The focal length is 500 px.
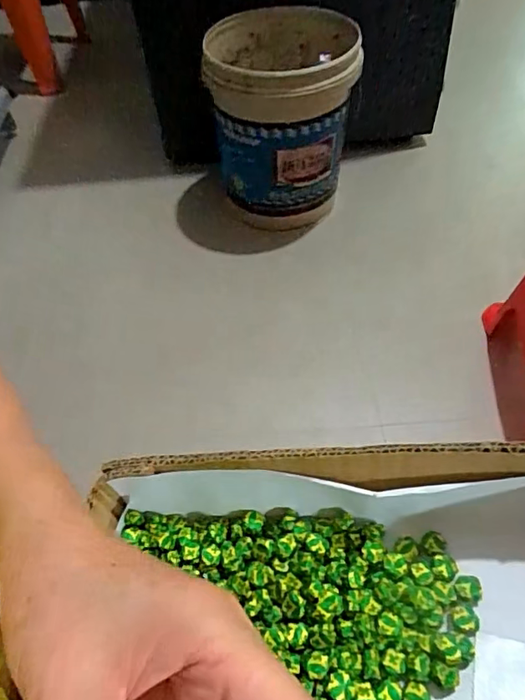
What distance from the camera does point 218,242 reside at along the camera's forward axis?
1103 mm

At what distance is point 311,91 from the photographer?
81.0cm

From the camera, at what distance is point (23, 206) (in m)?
1.079

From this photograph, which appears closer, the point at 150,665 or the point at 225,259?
the point at 150,665

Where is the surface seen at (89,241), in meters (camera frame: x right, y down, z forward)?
(-0.380, -0.239, 1.091)

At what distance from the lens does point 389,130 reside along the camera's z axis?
3.661 feet

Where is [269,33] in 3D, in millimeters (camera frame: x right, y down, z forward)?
(11, -541, 871)

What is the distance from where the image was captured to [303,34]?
0.870 m

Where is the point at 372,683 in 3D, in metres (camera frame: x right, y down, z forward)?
(0.052, 0.159, 0.239)

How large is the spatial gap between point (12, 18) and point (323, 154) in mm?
1262

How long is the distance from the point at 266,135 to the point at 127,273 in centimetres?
40.6

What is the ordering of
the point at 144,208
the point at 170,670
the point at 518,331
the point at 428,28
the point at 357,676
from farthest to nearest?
the point at 144,208, the point at 428,28, the point at 518,331, the point at 357,676, the point at 170,670

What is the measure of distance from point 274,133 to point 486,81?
1.920 ft

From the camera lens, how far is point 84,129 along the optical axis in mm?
1500

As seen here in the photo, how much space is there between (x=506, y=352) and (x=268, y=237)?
50.9 cm

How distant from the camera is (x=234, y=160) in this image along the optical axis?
3.204 feet

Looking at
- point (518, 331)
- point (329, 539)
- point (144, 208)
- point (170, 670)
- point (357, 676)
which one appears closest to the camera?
point (170, 670)

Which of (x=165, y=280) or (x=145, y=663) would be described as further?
(x=165, y=280)

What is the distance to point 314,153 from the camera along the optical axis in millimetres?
891

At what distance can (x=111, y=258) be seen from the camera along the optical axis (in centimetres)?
108.2

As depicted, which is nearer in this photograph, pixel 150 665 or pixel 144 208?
pixel 150 665

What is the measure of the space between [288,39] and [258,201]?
0.920 ft

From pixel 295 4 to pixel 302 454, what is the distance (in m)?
0.833
